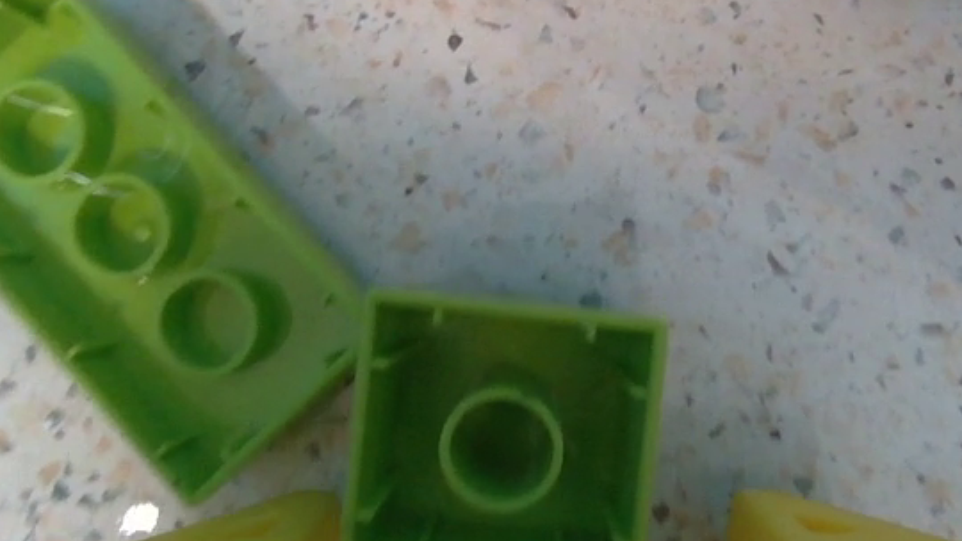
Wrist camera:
(1) Reading this image like a line of English text, which would you reach first, the longer lime brick seen at (129, 303) or the upturned square lime brick seen at (503, 445)?
Solution: the longer lime brick
(2) If the photo were mistakenly rotated 180 degrees and then flipped top-to-bottom, which side of centre would the longer lime brick seen at (129, 303) be on, right or left?
Solution: right
(3) If the gripper ignored the item closer to the image's top edge, which of the upturned square lime brick seen at (503, 445) or the longer lime brick seen at (129, 303) would it pick?
Solution: the upturned square lime brick
(4) If this photo were flipped upside down, would the upturned square lime brick seen at (503, 445) appear below the longer lime brick seen at (129, 303)?
Solution: no
